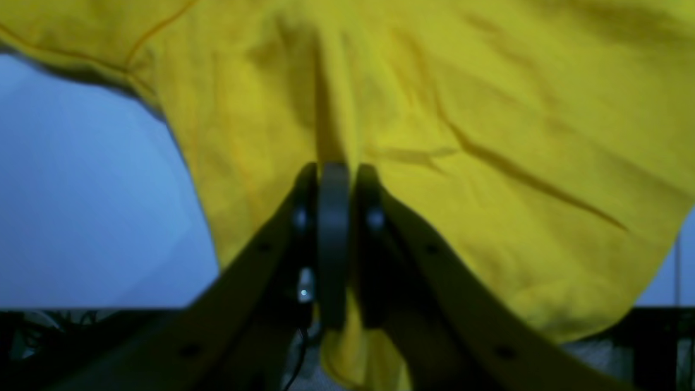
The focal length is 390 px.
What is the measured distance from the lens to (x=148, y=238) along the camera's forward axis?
117mm

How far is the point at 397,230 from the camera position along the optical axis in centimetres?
8.6

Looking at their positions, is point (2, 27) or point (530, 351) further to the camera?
point (2, 27)

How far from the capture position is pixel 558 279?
13.1 centimetres

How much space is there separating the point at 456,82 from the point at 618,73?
0.061 meters

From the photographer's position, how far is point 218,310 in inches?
2.49

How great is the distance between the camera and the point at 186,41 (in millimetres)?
117

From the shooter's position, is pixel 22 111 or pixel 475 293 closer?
pixel 475 293

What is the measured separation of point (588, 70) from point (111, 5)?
154 millimetres

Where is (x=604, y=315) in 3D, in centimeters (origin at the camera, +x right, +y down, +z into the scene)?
(9.1, 4.2, 13.4)

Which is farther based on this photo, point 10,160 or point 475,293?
point 10,160

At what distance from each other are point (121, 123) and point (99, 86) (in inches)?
0.49

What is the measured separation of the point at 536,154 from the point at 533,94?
0.020 m

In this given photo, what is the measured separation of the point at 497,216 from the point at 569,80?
2.11 inches

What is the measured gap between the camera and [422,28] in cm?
13.0

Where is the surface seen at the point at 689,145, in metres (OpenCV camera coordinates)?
(0.121, -0.018, 0.137)

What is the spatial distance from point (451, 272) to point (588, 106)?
0.325ft

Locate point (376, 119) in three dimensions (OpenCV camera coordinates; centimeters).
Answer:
(0.9, -2.4, 12.4)

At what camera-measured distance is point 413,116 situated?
0.427ft

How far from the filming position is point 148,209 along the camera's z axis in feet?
0.384

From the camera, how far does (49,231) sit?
0.369ft
